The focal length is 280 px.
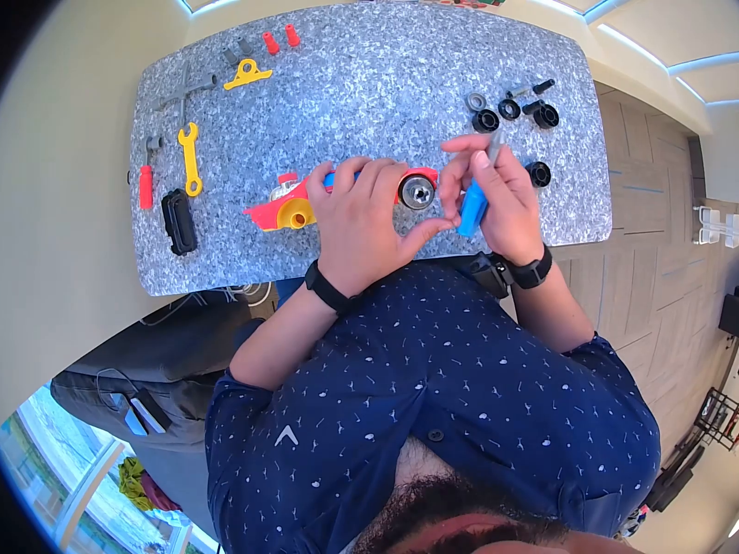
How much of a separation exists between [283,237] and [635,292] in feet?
6.409

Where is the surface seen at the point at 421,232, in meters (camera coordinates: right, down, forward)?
(0.057, -0.049, 0.307)

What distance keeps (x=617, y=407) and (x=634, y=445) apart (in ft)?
0.148

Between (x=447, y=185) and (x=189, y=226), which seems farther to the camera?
(x=189, y=226)

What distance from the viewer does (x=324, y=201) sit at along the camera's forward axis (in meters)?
0.299

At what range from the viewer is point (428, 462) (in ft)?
0.553

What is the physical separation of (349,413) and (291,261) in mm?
288

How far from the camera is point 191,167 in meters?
0.389

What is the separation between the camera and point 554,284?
0.973ft

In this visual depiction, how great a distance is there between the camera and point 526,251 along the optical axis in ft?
0.844

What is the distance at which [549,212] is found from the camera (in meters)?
0.438

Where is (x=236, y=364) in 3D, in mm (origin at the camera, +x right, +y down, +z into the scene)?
(-182, 118, 342)

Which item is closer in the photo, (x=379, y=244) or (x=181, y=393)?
(x=379, y=244)

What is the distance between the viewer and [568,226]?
17.52 inches

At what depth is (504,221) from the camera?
0.790 ft

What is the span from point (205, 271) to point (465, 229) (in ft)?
1.369

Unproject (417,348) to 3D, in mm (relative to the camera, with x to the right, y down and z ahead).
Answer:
(44, 67, 258)

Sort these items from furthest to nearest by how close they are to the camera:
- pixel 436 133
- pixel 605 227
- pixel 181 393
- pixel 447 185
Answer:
pixel 181 393, pixel 605 227, pixel 436 133, pixel 447 185

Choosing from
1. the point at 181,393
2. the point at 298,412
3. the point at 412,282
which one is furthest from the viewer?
the point at 181,393

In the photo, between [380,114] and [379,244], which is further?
[380,114]

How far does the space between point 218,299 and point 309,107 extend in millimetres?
1035

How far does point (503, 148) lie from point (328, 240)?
0.207 m

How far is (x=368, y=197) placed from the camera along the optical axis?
283mm
